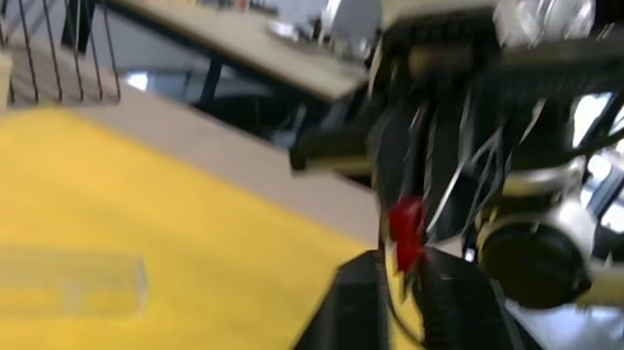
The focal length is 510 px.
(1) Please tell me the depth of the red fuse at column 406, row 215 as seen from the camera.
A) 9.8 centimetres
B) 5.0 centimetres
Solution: A
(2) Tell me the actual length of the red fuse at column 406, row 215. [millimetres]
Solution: 14 millimetres.
